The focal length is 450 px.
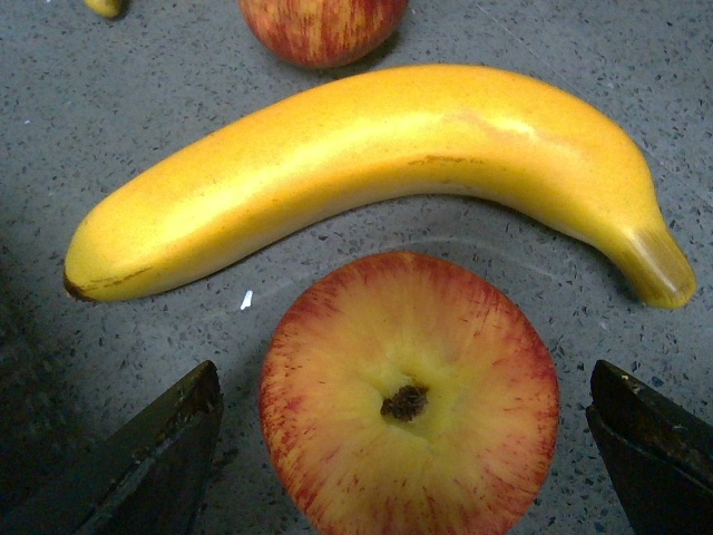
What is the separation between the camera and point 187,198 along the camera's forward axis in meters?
0.13

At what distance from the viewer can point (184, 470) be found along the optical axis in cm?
8.2

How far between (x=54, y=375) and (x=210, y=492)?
0.223 ft

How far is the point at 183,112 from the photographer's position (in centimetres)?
18.5

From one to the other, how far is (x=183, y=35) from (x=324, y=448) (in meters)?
0.20

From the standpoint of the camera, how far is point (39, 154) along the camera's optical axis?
0.598 ft

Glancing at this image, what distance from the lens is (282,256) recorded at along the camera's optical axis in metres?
0.16

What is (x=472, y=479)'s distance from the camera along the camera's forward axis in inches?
3.09

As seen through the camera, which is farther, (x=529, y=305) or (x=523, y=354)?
(x=529, y=305)

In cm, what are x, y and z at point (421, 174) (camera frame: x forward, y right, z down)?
(13.4, 2.0, -3.0)

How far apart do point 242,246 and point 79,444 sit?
8.1cm

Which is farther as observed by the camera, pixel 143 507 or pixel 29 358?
pixel 29 358

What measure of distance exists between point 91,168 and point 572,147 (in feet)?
0.58

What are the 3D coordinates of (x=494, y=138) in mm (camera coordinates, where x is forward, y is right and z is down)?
(127, 40, -39)

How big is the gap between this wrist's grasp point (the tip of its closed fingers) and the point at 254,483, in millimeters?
64

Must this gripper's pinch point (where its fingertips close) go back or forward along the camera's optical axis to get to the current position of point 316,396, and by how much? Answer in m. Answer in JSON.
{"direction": "back", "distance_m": 0.018}

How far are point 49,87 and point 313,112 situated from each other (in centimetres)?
14.4

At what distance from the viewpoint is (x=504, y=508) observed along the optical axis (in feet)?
0.26

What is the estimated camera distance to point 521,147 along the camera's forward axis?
12.7 centimetres

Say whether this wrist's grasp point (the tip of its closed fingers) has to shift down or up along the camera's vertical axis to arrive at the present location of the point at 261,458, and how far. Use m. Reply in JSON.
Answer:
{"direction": "down", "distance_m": 0.035}

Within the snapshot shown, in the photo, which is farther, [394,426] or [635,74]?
[635,74]

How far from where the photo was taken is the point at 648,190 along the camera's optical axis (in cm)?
12.6

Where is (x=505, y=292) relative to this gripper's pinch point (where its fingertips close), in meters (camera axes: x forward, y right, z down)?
(0.047, 0.041, -0.015)

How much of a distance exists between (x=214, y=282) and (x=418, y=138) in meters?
0.08

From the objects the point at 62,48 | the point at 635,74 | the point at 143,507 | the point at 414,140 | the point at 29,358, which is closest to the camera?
the point at 143,507

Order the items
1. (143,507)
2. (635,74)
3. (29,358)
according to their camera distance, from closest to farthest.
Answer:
(143,507) < (29,358) < (635,74)

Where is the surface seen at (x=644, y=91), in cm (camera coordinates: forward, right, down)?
(17.4, 11.4, -7.2)
